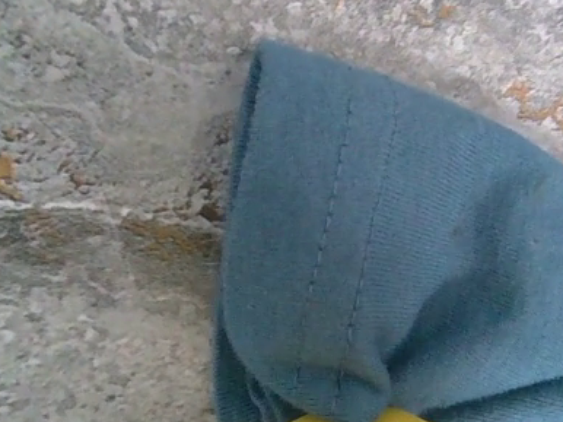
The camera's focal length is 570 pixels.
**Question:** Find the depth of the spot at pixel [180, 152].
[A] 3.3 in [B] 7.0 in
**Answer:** A

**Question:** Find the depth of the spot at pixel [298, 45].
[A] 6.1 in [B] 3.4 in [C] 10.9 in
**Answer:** B

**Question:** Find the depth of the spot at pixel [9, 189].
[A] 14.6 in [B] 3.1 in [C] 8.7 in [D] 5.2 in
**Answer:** B

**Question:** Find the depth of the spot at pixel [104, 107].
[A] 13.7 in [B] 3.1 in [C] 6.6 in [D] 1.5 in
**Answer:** B

